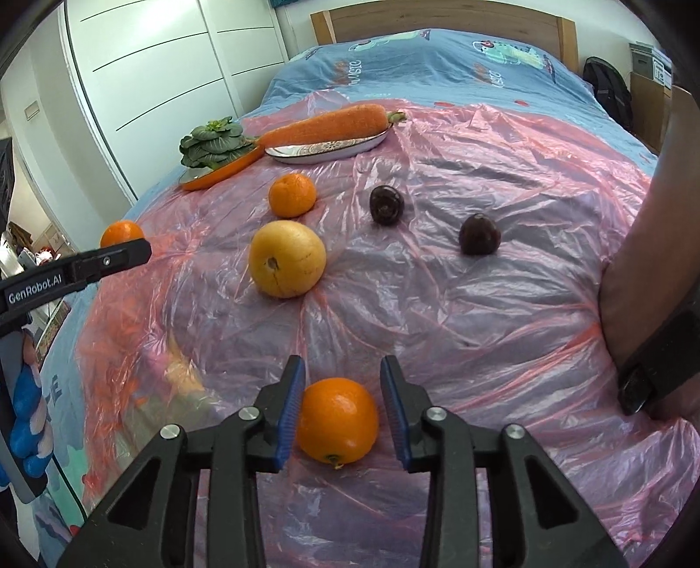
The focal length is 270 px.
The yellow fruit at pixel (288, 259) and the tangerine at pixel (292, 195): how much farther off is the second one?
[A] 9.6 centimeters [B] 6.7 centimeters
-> [B] 6.7 centimeters
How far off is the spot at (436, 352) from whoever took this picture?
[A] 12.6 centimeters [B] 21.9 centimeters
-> [A] 12.6 centimeters
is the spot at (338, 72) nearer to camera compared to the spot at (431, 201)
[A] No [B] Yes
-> [A] No
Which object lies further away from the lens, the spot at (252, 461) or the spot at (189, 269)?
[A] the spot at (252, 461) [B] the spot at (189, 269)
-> [B] the spot at (189, 269)
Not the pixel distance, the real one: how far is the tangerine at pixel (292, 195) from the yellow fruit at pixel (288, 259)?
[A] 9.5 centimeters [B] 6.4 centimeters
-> [A] 9.5 centimeters
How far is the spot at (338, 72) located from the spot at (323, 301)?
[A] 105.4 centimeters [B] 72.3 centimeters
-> [A] 105.4 centimeters
